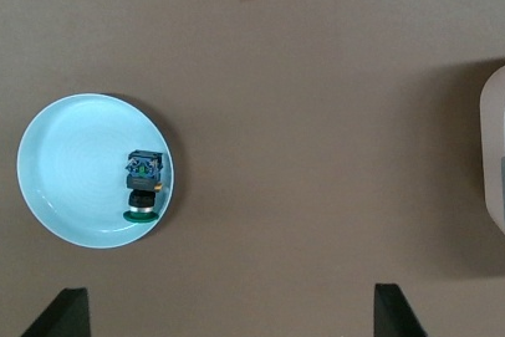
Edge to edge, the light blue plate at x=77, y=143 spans 18.4 cm.
